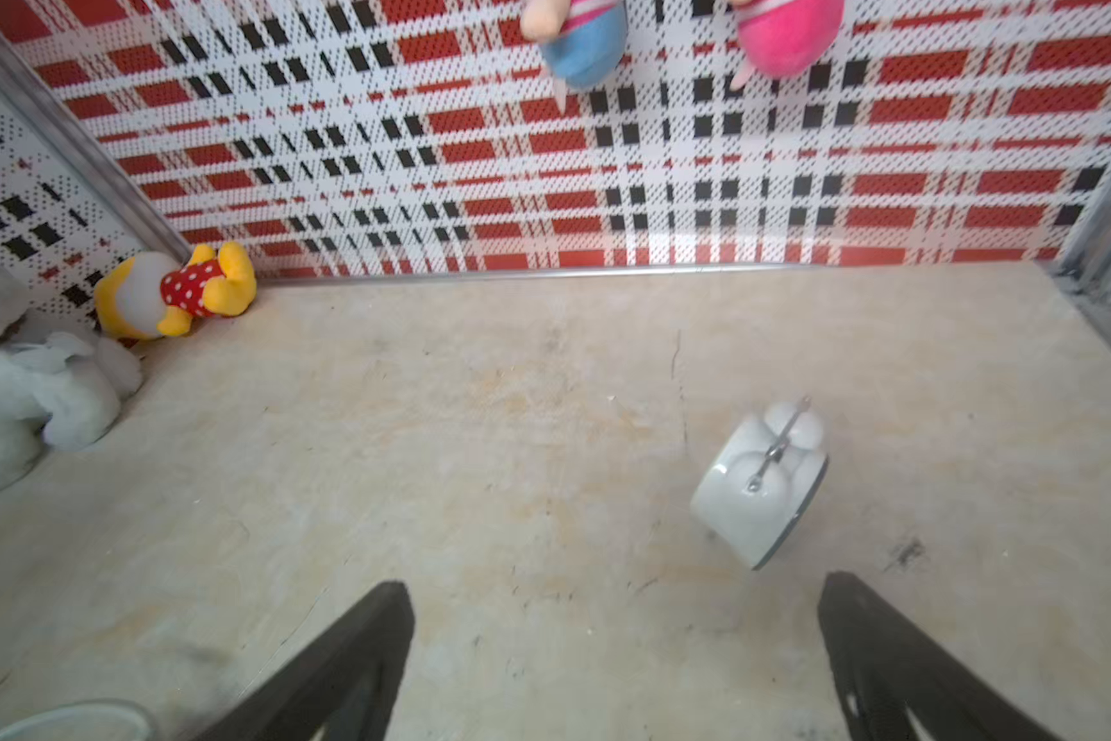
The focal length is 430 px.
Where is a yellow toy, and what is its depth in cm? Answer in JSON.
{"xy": [152, 296], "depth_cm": 57.2}
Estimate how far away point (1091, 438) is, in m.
0.31
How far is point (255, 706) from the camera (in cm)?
6.4
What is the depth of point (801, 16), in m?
0.30
